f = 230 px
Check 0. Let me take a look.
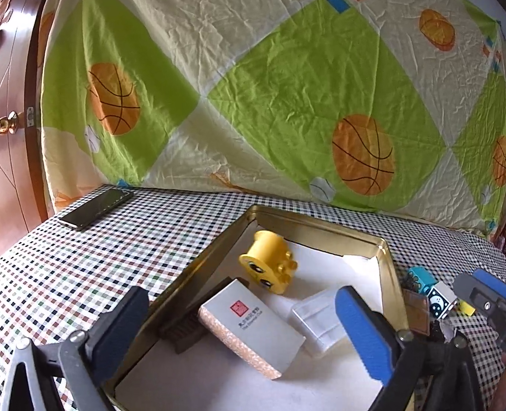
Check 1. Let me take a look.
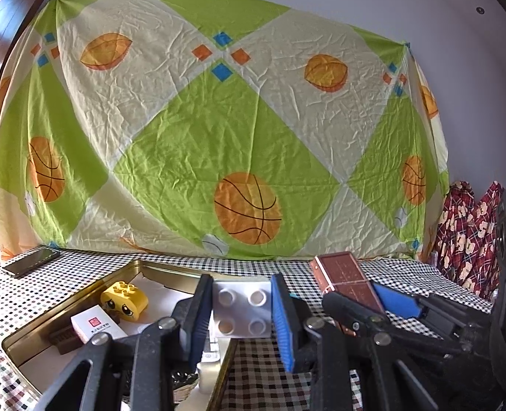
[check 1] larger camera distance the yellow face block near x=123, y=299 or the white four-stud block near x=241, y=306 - the yellow face block
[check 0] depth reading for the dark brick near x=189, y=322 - 160mm
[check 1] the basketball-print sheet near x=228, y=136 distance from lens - 468mm
